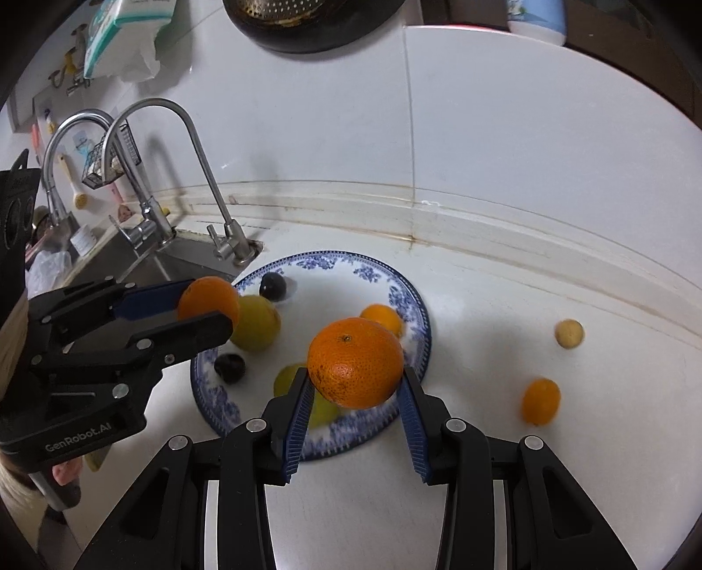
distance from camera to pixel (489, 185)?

23.3 cm

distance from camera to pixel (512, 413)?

16.6 cm

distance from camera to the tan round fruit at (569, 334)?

17.8 cm

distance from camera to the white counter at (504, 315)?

22.5 cm

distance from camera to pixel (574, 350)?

18.6 cm

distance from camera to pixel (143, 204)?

38.4 cm

